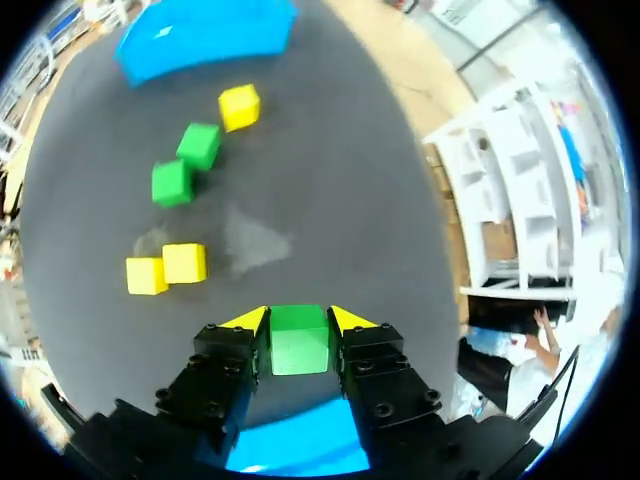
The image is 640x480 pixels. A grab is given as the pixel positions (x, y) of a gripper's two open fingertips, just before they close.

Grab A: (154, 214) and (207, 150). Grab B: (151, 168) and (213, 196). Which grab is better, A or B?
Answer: B

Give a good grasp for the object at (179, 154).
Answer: [[171, 160], [210, 181]]

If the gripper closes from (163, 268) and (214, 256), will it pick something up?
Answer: No

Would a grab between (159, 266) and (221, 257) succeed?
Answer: No

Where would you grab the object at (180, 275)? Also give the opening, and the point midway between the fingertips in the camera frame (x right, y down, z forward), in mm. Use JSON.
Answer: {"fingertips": [[185, 233], [191, 292]], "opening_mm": 54, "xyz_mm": [-107, 26, 166]}

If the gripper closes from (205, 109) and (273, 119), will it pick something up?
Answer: Yes

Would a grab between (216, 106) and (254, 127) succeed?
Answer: Yes

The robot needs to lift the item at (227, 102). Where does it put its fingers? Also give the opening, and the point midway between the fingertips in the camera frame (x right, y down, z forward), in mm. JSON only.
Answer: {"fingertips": [[213, 121], [265, 104]], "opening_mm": 59, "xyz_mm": [-71, -128, 189]}

